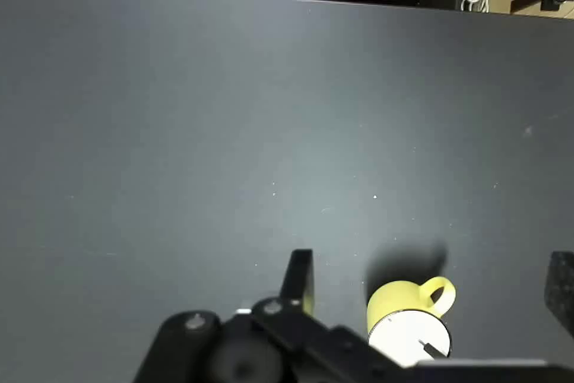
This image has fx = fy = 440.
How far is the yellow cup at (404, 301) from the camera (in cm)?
53.4
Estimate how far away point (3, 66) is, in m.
0.464
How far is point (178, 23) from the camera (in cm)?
45.8
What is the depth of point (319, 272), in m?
0.554
